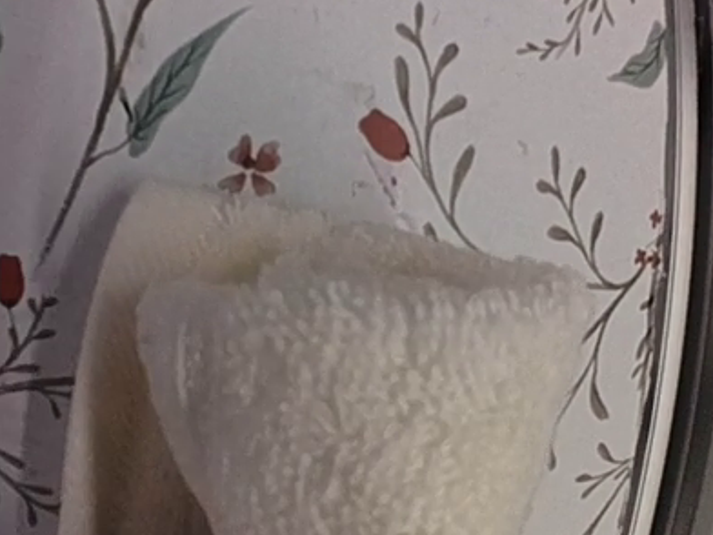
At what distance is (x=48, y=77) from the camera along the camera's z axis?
8.9 cm

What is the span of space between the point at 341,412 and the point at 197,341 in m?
0.02

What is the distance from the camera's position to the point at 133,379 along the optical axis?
94mm

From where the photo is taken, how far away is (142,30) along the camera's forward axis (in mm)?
94

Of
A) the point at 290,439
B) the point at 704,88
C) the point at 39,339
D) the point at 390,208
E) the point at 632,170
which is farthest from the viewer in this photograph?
the point at 704,88

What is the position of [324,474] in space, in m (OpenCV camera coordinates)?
(-0.003, 0.021, 0.061)

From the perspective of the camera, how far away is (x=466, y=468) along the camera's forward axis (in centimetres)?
6.3

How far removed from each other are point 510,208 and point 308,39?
0.05 metres

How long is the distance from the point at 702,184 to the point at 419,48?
113 millimetres

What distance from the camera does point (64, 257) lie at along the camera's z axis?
9.3 cm

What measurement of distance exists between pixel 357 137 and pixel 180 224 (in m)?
0.04

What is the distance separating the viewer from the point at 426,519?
6.1 centimetres

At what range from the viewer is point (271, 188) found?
0.343 feet

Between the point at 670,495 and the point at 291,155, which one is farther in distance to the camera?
the point at 670,495

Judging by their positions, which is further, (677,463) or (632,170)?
(677,463)

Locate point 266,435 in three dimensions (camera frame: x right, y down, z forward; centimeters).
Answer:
(-0.9, 1.8, 6.3)

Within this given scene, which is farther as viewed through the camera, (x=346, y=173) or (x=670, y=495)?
(x=670, y=495)

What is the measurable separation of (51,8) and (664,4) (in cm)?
14.4

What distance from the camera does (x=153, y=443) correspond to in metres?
0.09

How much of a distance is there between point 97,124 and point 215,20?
2.7cm

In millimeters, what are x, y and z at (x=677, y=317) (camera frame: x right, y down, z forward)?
(87, 14, 153)

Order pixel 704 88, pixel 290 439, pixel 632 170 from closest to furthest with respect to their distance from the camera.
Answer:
1. pixel 290 439
2. pixel 632 170
3. pixel 704 88

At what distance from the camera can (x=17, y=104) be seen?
8.8 centimetres
